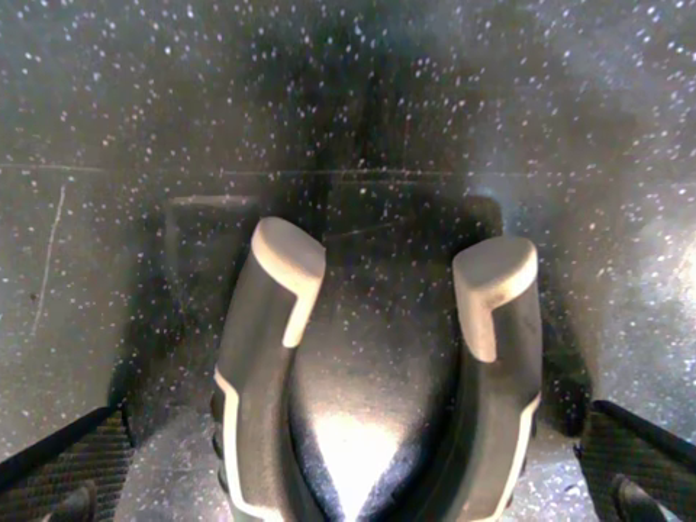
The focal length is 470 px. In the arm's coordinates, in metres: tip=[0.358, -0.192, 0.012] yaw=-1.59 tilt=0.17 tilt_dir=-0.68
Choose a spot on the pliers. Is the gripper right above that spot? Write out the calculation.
Pliers: pixel (274, 348)
Going straight down, the gripper lands at: (343, 434)
Error right in the image ≈ -0.012 m
Error up in the image ≈ 0.029 m
Image right, in the arm's axes = (cos(yaw), sin(yaw)) = (cos(-1.59), sin(-1.59)) = (-0.019, -1.000)
Image up, in the arm's axes = (-sin(yaw), cos(yaw)) = (1.000, -0.019)
Move = error right × image right + error up × image up = -0.012 × (-0.019, -1.000) + 0.029 × (1.000, -0.019) = (0.029, 0.011) m
Target = tip + move = (0.358, -0.192) + (0.029, 0.011) = (0.387, -0.181) m
Distance to move = √(0.029² + 0.011²) = 0.031 m
Lined up (within 0.02 m)? 0.031 ≥ 0.02, so no
